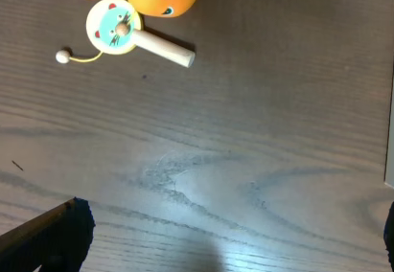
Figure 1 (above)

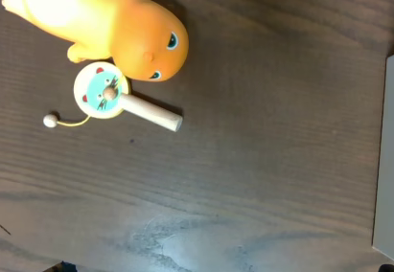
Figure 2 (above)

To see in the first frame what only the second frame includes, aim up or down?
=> up
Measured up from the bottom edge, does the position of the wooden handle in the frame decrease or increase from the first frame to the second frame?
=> decrease
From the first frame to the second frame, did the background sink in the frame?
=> yes
